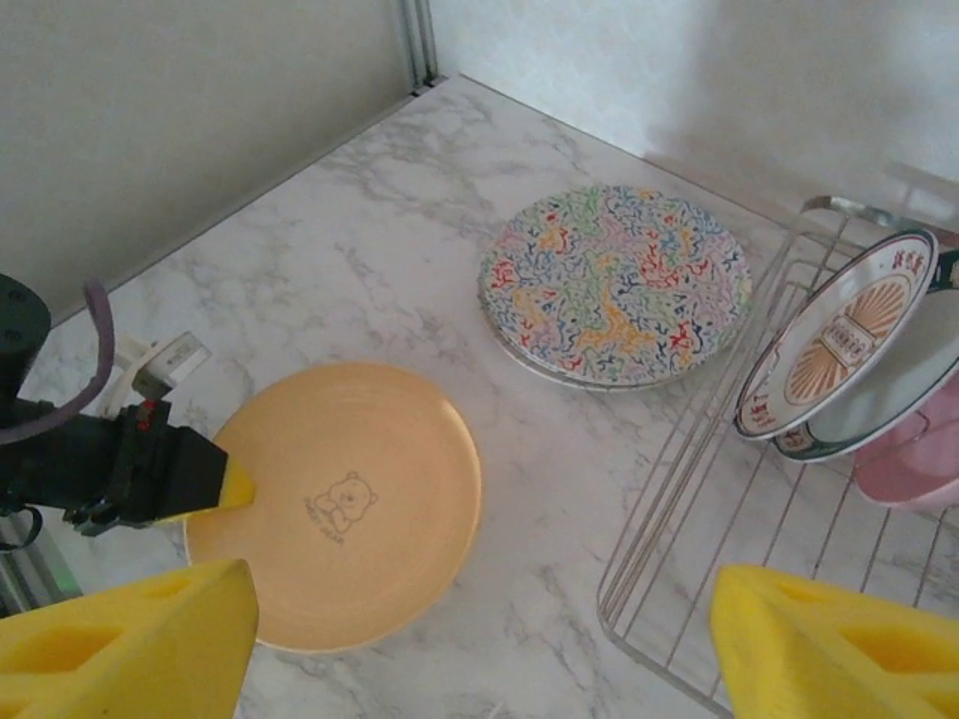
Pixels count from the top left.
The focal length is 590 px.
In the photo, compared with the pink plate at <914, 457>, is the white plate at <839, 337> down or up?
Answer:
up
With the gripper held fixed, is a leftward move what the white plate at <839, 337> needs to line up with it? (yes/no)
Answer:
yes
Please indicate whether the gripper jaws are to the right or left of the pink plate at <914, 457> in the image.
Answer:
left
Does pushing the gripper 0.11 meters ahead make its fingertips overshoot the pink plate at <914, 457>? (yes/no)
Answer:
no
